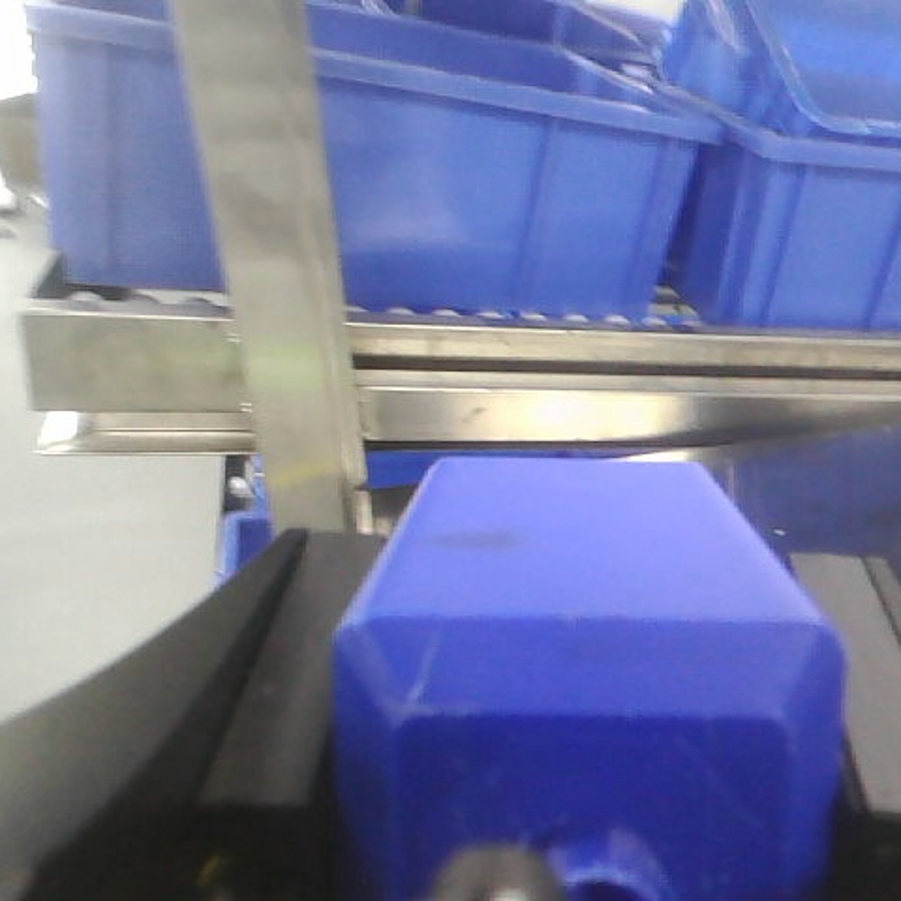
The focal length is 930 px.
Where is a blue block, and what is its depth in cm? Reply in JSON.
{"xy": [588, 674], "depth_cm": 7.4}
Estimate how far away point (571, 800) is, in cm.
7.3
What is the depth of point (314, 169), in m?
0.51
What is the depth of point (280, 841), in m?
0.07
